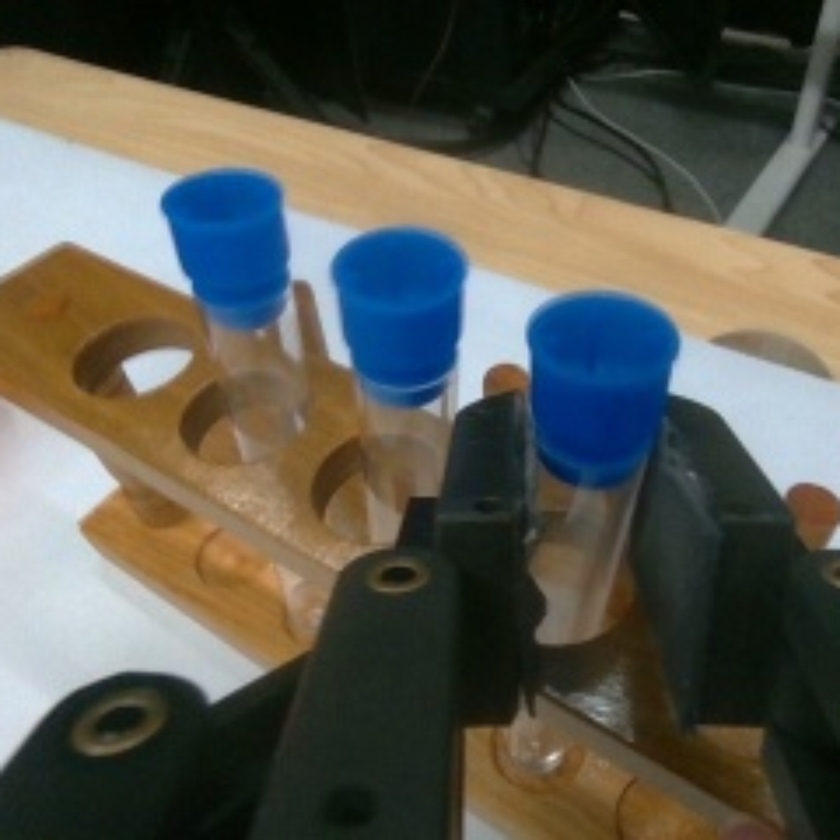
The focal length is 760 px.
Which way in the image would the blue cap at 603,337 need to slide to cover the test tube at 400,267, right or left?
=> left
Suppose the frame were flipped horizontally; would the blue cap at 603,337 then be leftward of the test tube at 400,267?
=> yes
